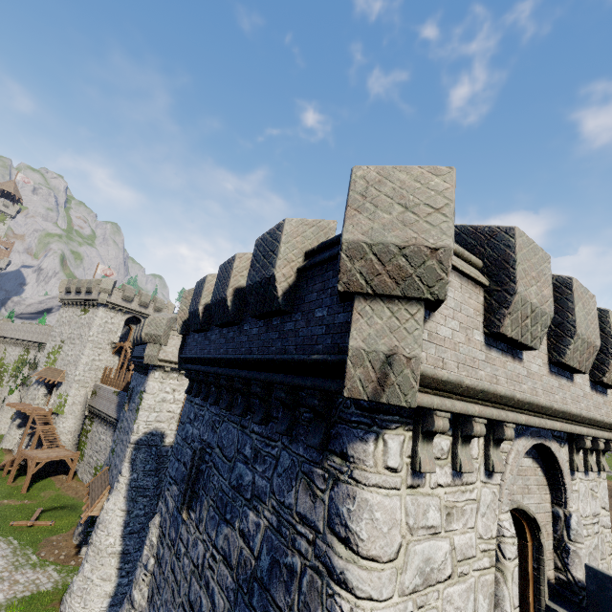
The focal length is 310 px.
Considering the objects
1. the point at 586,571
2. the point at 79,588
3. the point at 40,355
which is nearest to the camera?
the point at 586,571

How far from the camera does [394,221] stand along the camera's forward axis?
154 inches

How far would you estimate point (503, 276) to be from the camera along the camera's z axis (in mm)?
4930

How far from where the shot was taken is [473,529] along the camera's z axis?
4.93 metres

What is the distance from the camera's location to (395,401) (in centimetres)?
375

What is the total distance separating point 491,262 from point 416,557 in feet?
14.9

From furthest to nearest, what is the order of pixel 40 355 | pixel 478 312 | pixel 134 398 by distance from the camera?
pixel 40 355
pixel 134 398
pixel 478 312

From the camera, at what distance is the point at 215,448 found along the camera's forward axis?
8.05m

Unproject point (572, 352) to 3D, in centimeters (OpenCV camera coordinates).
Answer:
(530, 92, 609)

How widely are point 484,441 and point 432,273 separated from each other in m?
3.63

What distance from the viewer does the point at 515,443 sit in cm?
598

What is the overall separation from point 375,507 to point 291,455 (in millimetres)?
1794

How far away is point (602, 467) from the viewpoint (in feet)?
27.3

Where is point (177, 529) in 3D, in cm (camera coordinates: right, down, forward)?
(-364, 632, 866)

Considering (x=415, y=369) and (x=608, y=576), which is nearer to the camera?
(x=415, y=369)

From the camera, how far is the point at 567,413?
21.1 ft

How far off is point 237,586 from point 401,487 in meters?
3.90

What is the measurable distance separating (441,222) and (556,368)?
5.06 m

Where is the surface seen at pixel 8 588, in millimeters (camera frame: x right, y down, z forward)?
(-17552, 16651, 18031)

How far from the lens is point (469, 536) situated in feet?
15.9

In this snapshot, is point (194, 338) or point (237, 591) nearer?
point (237, 591)

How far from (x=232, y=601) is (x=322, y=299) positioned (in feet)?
18.7

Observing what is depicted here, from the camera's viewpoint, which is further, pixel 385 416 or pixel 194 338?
pixel 194 338
